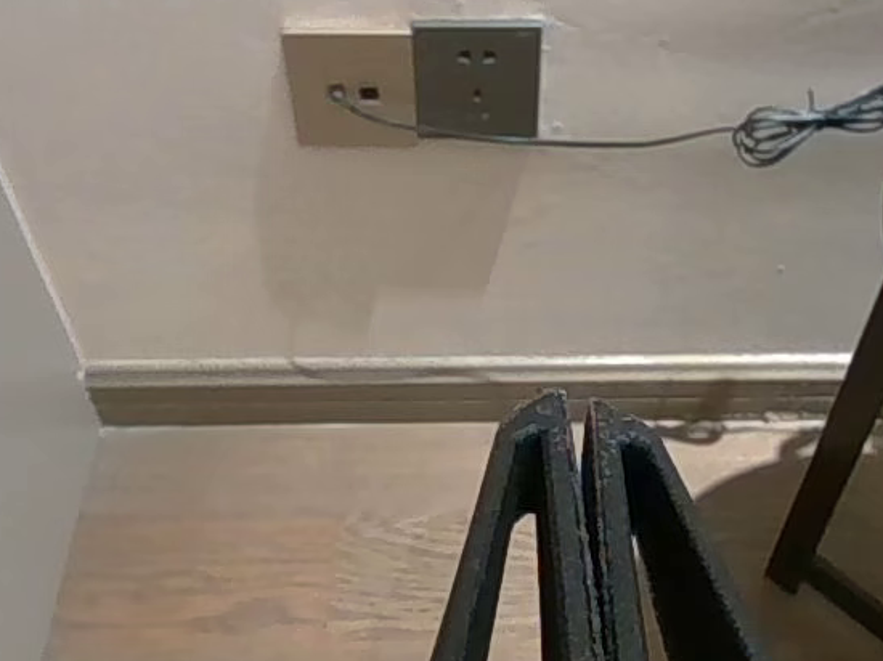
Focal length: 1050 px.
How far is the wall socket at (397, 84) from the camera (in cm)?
80.0
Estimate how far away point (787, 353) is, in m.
1.02
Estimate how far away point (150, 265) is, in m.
0.94
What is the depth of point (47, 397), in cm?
94.7
